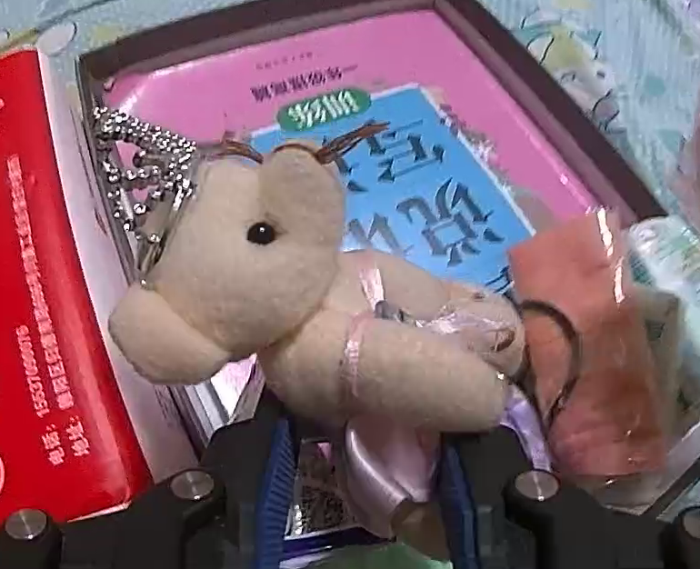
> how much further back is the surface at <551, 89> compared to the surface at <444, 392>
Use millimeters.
Approximately 184 mm.
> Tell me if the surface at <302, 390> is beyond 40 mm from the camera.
Yes.
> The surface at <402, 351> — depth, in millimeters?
Approximately 90 mm.
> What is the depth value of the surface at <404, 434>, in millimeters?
Approximately 97 mm.
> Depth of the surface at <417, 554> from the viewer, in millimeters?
Approximately 146 mm.
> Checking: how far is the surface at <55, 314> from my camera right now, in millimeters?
Approximately 136 mm.
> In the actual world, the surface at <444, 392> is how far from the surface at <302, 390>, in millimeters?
Approximately 24 mm.
